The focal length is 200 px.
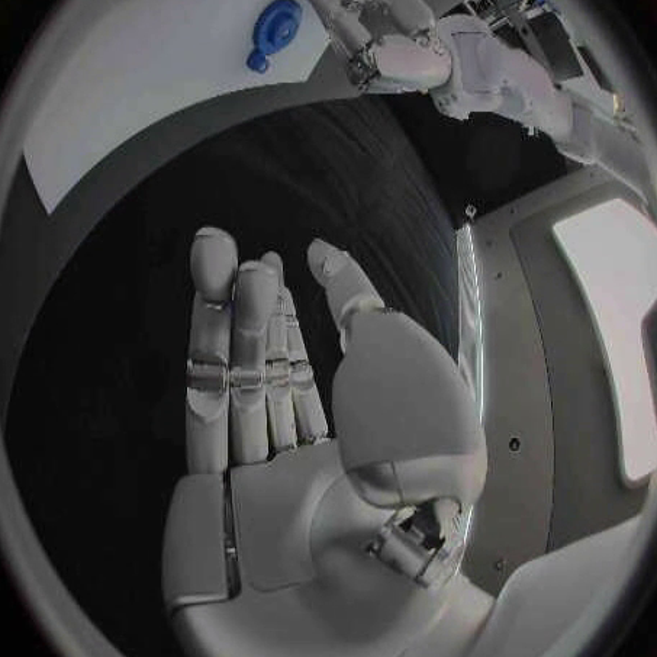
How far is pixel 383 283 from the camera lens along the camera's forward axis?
103.6 cm

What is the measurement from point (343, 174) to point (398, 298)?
2.176 feet

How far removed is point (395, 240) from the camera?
3.994 feet

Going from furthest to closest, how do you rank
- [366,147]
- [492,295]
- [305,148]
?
[492,295] > [366,147] > [305,148]

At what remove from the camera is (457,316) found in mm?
1891

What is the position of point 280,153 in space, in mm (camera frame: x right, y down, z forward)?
(-221, -648, 746)

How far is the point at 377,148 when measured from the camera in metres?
1.336

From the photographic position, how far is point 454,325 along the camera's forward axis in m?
1.750

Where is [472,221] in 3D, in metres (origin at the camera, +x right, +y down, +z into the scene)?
(2.208, -1.325, 2.349)

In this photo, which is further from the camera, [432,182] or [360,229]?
[432,182]

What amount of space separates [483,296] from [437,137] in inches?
66.65

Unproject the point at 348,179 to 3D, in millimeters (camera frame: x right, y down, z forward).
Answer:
(119, -706, 1020)

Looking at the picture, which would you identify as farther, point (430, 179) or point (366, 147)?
point (430, 179)

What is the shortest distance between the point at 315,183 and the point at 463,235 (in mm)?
2746

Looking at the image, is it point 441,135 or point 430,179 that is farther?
point 430,179

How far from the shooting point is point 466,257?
7.433ft

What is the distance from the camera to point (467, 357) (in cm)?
168.0

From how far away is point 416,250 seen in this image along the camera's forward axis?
1419 millimetres

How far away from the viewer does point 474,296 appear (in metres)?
1.908

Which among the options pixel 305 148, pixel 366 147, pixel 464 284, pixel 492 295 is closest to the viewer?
pixel 305 148

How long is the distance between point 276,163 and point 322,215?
287 mm

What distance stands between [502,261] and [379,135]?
1.746m

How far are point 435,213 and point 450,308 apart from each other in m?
0.994
